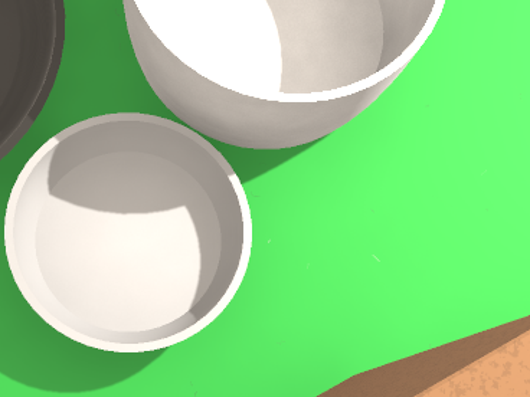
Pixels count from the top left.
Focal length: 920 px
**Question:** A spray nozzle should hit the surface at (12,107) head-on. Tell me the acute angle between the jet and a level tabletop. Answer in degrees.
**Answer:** 53

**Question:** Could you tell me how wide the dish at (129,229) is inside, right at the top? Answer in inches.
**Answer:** 3.9

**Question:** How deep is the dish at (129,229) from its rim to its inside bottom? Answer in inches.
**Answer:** 0.8

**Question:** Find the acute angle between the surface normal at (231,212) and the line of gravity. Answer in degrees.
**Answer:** 69

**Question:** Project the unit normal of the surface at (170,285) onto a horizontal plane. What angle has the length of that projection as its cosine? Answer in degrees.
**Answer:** 90

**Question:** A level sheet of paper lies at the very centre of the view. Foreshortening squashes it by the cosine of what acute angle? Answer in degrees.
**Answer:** 18

